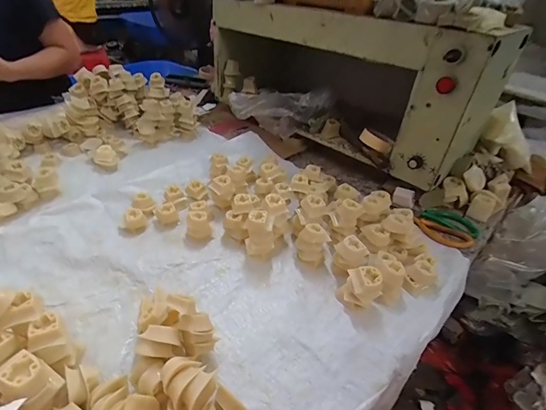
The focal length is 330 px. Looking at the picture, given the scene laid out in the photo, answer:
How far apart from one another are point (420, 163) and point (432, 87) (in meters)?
0.144

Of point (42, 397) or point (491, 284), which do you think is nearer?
point (42, 397)

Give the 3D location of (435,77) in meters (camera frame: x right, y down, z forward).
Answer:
(0.280, -0.219, 0.628)

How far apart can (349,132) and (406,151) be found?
0.169 m

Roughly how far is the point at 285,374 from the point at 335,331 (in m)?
0.098

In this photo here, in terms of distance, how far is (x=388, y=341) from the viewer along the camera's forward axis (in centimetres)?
46.2

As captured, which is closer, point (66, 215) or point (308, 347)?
point (308, 347)

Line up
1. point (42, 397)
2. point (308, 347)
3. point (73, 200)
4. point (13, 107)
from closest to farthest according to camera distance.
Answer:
point (42, 397) < point (308, 347) < point (73, 200) < point (13, 107)

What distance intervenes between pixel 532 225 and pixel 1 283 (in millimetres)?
1392

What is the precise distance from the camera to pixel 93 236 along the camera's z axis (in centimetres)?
55.4

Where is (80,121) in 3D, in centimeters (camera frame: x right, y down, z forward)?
(-49.8, -21.4, 83.0)

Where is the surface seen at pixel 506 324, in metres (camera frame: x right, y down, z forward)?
(0.764, 0.398, 1.151)

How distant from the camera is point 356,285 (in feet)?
1.567

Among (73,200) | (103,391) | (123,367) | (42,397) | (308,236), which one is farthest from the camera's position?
(73,200)

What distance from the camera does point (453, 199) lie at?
743mm

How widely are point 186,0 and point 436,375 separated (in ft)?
5.530

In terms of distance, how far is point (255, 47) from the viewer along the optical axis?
1018mm

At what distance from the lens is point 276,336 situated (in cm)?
45.0

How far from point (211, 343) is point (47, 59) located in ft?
3.371

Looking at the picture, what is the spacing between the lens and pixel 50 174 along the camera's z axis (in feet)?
2.101

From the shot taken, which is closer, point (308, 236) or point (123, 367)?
point (123, 367)

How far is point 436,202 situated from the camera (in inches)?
30.00

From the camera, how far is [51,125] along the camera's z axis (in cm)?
77.9
